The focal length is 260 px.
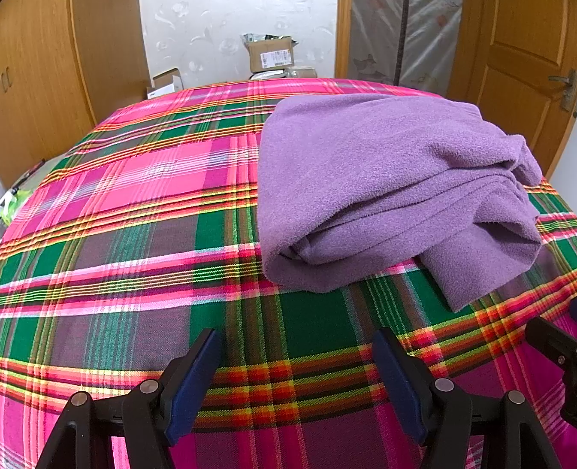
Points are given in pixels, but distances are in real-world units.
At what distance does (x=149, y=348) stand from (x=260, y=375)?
2.46 inches

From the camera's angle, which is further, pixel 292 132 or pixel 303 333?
pixel 292 132

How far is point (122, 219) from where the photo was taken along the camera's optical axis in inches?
7.53

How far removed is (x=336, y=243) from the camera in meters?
0.122

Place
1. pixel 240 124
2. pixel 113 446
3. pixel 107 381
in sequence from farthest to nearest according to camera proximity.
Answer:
pixel 240 124 → pixel 107 381 → pixel 113 446

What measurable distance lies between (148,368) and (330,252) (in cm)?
11.0

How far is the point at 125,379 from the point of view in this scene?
0.103m

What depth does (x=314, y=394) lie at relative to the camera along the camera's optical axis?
10.1cm

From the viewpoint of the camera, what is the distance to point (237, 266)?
15.4 centimetres

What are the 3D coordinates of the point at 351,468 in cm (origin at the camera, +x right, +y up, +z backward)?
(2.6, -9.6, -7.5)

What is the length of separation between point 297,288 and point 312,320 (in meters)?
0.019

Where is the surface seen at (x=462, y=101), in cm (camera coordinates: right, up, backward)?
(105.3, 86.9, -123.1)

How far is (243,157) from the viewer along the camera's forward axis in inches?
9.69

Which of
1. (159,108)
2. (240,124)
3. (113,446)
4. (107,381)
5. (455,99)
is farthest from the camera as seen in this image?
(455,99)

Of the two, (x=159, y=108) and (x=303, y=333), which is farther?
(x=159, y=108)

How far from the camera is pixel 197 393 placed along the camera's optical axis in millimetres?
81

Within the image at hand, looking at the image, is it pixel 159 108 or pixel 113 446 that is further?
pixel 159 108

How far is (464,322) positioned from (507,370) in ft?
0.137

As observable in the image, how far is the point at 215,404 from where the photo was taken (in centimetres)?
9.8

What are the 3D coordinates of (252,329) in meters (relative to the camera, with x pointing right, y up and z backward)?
(-0.018, -0.047, -0.126)

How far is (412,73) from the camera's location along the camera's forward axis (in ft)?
4.449

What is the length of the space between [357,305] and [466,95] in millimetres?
1726

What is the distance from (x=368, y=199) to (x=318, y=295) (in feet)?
0.187
